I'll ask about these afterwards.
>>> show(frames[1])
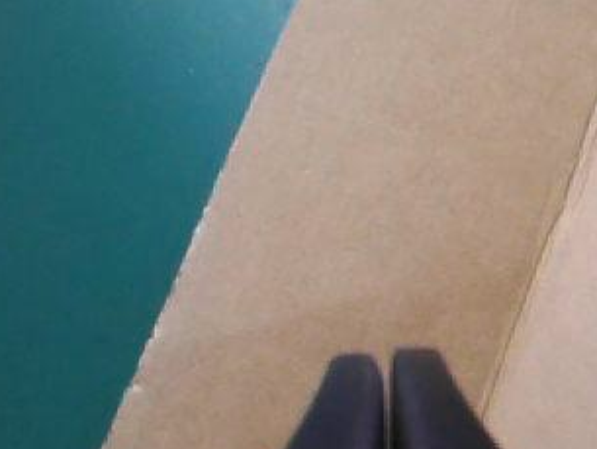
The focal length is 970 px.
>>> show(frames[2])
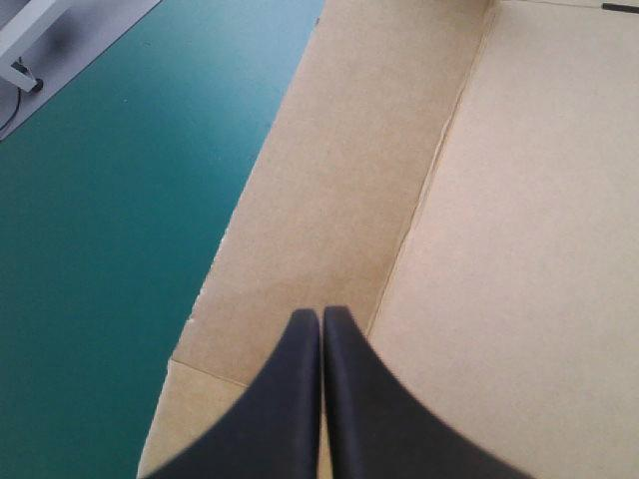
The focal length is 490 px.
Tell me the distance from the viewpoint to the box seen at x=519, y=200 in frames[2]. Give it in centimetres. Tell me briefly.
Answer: Approximately 27.7cm.
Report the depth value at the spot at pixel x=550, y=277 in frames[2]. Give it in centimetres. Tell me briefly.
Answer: About 26.1cm from the camera.
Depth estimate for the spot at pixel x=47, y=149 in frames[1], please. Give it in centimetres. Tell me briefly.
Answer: Looks like 38.9cm.
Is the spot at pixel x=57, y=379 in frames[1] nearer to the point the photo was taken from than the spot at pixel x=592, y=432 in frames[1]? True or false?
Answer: false
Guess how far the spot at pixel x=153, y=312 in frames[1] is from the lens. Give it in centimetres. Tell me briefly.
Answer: Approximately 34.8cm.
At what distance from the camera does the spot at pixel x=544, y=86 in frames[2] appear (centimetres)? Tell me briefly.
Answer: The camera is 29.2cm from the spot at pixel x=544, y=86 in frames[2].
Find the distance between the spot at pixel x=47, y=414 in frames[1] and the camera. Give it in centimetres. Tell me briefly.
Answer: Roughly 35.5cm.
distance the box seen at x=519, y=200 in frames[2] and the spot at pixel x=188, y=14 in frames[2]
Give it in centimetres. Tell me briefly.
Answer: It's about 31.7cm.
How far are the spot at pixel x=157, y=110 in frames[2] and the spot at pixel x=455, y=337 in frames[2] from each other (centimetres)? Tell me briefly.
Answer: Roughly 28.9cm.
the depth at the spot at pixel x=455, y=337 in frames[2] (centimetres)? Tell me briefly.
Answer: About 26.7cm.
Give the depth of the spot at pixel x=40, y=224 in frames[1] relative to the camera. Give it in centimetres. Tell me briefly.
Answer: I'd estimate 38.0cm.
